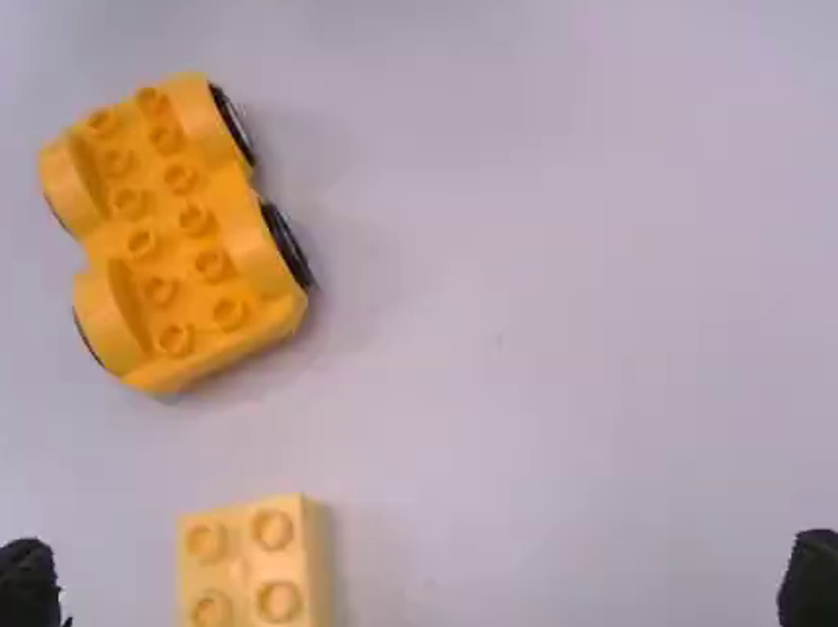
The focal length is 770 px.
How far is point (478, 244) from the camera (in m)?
0.217
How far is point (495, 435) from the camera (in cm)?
19.5
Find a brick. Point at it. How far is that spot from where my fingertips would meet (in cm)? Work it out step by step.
Where the fingertips would meet: at (425, 579), depth ≈ 9.5 cm
Brick: at (260, 606), depth ≈ 16.8 cm
Forward = object depth − fingertip depth = 16.8 − 9.5 = 7.3 cm
Right of the fingertips ≈ -3.6 cm
Down from the fingertips ≈ 3.3 cm
Total distance = √(forward² + right² + down²) = √(7.3² + (-3.6)² + 3.3²) = 8.8 cm
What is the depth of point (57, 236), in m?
0.241
